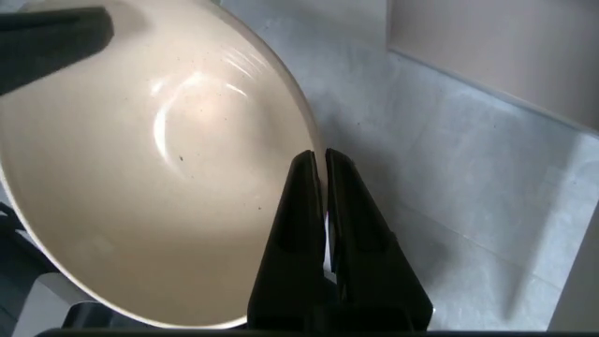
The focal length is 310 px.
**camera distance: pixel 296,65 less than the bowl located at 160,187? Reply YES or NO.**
NO

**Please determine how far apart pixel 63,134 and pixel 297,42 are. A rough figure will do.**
Somewhere around 62 cm.

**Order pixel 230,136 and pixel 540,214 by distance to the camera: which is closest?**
Pixel 230,136, it seems.

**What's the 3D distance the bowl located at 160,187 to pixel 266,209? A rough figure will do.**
That's roughly 7 cm.

